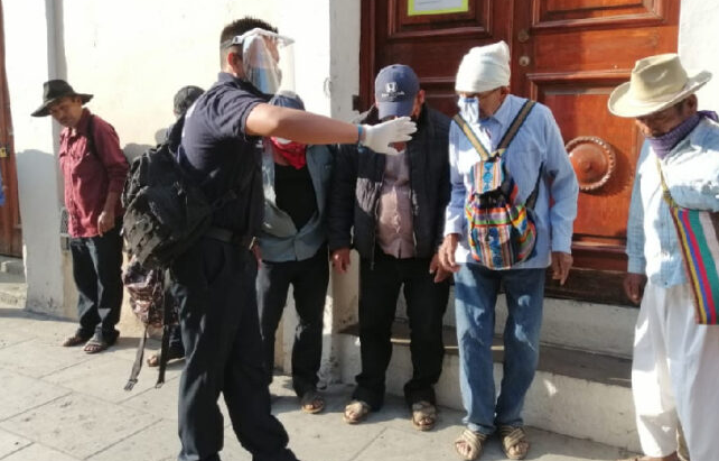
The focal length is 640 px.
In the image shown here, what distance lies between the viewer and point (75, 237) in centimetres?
481

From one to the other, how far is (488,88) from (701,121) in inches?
34.6

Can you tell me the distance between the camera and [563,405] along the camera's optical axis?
3282 millimetres

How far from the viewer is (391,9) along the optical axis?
4055 millimetres

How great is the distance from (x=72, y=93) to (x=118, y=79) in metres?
0.47

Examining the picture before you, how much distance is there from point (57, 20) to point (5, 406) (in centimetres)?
314

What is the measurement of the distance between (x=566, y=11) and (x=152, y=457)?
3.21m

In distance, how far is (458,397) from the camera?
3595 millimetres

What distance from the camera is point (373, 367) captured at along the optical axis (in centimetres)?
360

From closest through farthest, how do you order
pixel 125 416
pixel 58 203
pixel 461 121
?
1. pixel 461 121
2. pixel 125 416
3. pixel 58 203

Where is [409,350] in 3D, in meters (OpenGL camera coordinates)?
(0.29, -0.70, -3.73)

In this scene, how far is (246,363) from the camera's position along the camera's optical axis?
281 cm

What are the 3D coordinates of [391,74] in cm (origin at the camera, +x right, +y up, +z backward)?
(16, 78, -318)

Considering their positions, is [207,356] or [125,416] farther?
[125,416]

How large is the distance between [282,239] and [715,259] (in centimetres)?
210

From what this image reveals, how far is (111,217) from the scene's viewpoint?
15.1ft

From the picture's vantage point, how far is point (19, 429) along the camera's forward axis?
3519 millimetres

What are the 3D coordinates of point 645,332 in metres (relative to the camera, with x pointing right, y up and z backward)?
(1.25, -0.44, -2.79)

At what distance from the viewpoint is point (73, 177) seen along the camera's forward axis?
469cm

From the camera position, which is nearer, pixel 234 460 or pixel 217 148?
pixel 217 148

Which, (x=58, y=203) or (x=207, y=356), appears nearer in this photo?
(x=207, y=356)

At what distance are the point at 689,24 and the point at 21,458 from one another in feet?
12.5

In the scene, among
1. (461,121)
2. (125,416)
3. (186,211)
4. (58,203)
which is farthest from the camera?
(58,203)
